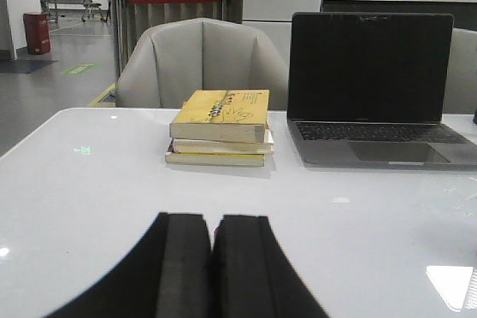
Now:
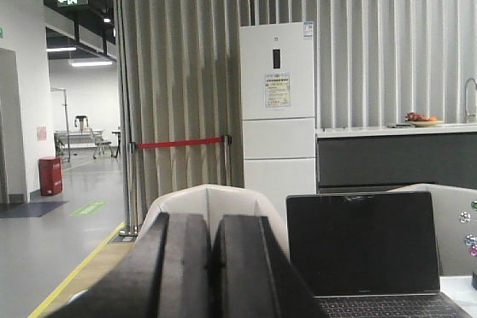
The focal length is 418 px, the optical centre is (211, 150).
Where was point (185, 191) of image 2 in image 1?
[179, 24]
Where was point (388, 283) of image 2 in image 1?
[388, 112]
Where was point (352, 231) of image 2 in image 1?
[360, 55]
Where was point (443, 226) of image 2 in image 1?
[450, 71]
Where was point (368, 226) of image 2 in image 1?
[378, 51]
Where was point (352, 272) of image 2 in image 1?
[353, 99]
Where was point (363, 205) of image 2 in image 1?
[377, 27]
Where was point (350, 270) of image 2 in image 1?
[350, 97]
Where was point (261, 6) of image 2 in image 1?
out of view
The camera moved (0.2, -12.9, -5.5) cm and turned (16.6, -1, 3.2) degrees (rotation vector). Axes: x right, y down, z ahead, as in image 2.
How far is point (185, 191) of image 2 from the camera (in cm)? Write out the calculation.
Same point in image 1: (179, 24)
Lens distortion: small
Corrected for the turn = (179, 24) rotated by (-16.6, 1, -3.2) degrees = (184, 150)
Disparity in y = 150 − 191 = -41 px
Pixels from centre = 150 − 150 = 0 px
Depth = (focal length × move down − pixels from centre × move ahead) / disparity = (418 × (-12.9) − 0 × (-5.5)) / (-41) = (-5392.2 − 0) / (-41) = -5392.2 / (-41) = 131.5 cm
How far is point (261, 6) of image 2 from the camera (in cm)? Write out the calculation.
Same point in image 1: out of view, so can't triangulate
Depth ≈ 397.3 cm
